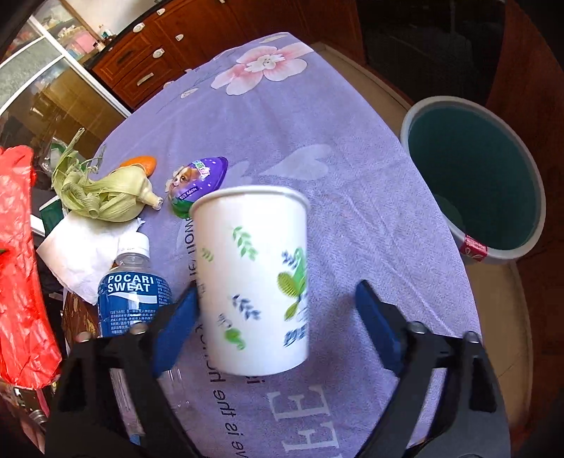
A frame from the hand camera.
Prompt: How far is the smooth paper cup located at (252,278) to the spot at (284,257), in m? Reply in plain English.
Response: The distance separating the smooth paper cup located at (252,278) and the spot at (284,257) is roughly 0.017 m.

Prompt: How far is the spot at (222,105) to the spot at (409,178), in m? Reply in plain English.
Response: The distance separating the spot at (222,105) and the spot at (409,178) is roughly 0.233 m.

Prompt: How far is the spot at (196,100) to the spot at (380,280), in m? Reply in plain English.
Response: The distance separating the spot at (196,100) and the spot at (380,280) is roughly 0.334 m.

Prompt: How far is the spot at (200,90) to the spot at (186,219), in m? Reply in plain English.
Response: The distance separating the spot at (200,90) and the spot at (186,219) is roughly 0.243 m.

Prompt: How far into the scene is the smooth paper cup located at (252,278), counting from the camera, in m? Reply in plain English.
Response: From the viewpoint of this photo, the smooth paper cup located at (252,278) is 0.088 m away.

